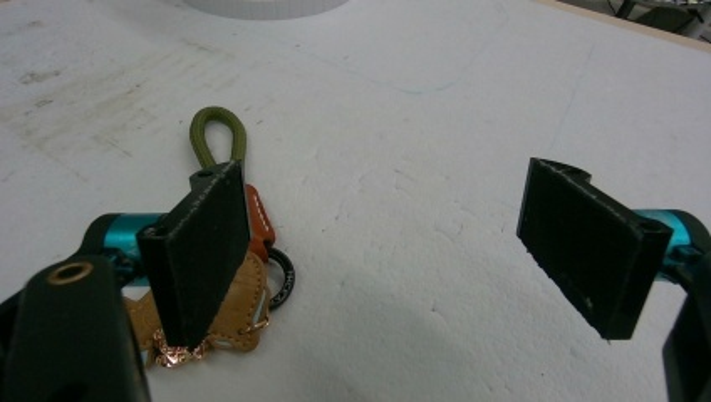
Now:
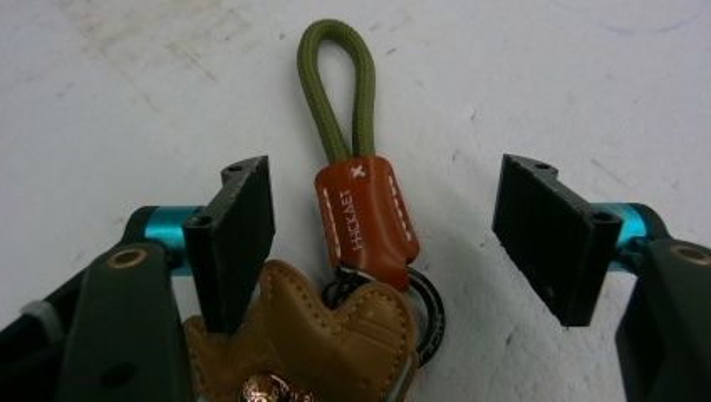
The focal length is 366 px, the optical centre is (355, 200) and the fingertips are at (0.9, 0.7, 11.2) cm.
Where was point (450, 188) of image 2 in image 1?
[301, 199]
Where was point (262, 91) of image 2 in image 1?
[167, 158]
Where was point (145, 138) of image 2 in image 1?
[76, 200]
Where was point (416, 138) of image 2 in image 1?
[277, 172]
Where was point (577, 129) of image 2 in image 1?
[385, 153]
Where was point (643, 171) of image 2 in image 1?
[427, 172]
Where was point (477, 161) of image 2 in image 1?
[318, 181]
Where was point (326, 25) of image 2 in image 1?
[210, 110]
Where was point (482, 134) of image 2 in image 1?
[322, 165]
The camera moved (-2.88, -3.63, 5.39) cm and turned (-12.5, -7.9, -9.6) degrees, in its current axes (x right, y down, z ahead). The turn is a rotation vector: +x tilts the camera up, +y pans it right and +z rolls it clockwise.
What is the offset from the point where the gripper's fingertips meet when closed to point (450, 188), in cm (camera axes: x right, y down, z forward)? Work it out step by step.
Same point in image 1: (301, 199)
Lens distortion: small
With the camera's turn undone = (301, 199) rotated by (12.5, 7.9, 9.6) degrees = (359, 114)
Disparity in x = 359 - 450 = -91 px
Pixels from centre = 359 - 355 = 4 px
Depth = (focal length × move right - pixels from centre × move ahead) / disparity = (366 × (-2.88) - 4 × 5.39) / (-91) = (-1054.08 - 21.56) / (-91) = -1075.64 / (-91) = 11.8 cm
Right of the camera = (x - centre x) × depth / focal length = (450 - 355) × 11.8 / 366 = 3.1 cm
Down from the camera = (y - centre y) × depth / focal length = (188 - 200) × 11.8 / 366 = -0.4 cm
Offset = (right, down, depth) - fingertips = (3.1, -0.4, 11.8) - (0.9, 0.7, 11.2) = (2.2, -1.1, 0.6) cm
Would closing now pinch that exact spot? maybe
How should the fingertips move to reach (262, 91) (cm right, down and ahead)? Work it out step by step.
Same point in image 1: (167, 158)
Lens distortion: small
With the camera's turn undone = (167, 158) rotated by (12.5, 7.9, 9.6) degrees = (234, 52)
Disparity in y = 52 - 91 = -39 px
Pixels from centre = 52 - 200 = -148 px
Depth = (focal length × move down - pixels from centre × move ahead) / disparity = (366 × (-3.63) - (-148) × 5.39) / (-39) = (-1328.58 - (-797.72)) / (-39) = -530.86 / (-39) = 13.6 cm
Right of the camera = (x - centre x) × depth / focal length = (262 - 355) × 13.6 / 366 = -3.5 cm
Down from the camera = (y - centre y) × depth / focal length = (91 - 200) × 13.6 / 366 = -4.1 cm
Offset = (right, down, depth) - fingertips = (-3.5, -4.1, 13.6) - (0.9, 0.7, 11.2) = (-4.4, -4.8, 2.4) cm
Would closing now pinch that exact spot? no
